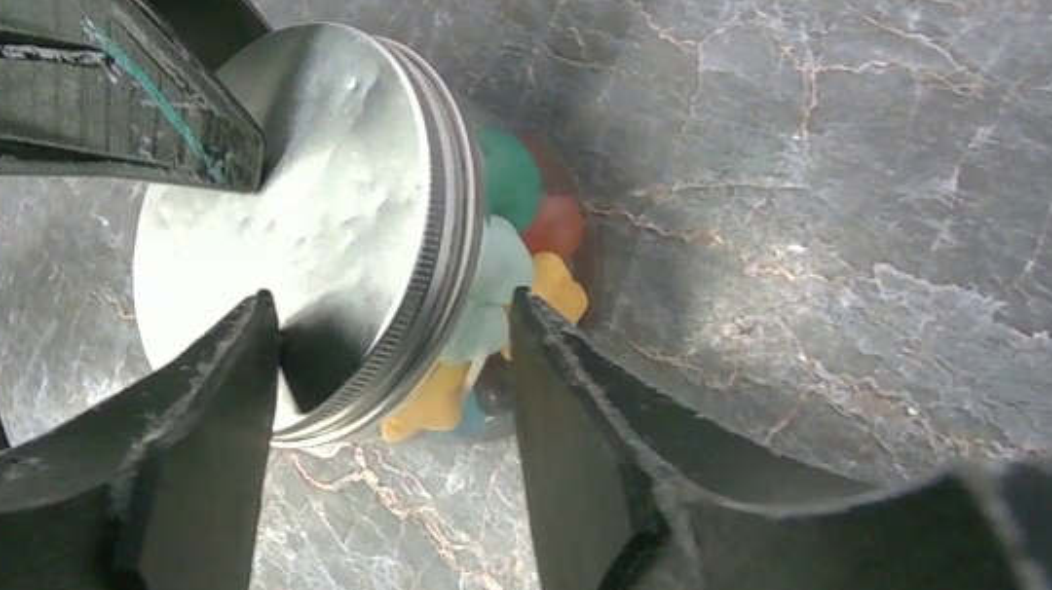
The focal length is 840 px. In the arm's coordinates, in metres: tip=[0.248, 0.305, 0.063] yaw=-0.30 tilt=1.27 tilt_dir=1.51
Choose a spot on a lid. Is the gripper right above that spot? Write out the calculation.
Lid: pixel (353, 234)
Where the gripper would land: (394, 311)
Gap right in the picture ≈ -0.002 m
Gap up in the picture ≈ 0.012 m
Picture right, in the arm's axes = (cos(yaw), sin(yaw)) = (cos(-0.30), sin(-0.30)) = (0.955, -0.296)
Picture up, in the arm's axes = (-sin(yaw), cos(yaw)) = (0.296, 0.955)
Move = gap right × picture right + gap up × picture up = -0.002 × (0.955, -0.296) + 0.012 × (0.296, 0.955) = (0.002, 0.012) m
New position = tip + move = (0.248, 0.305) + (0.002, 0.012) = (0.250, 0.317) m
Length of the move = √(0.002² + 0.012²) = 0.012 m
Lined up (within 0.02 m)? 0.012 < 0.02, so yes
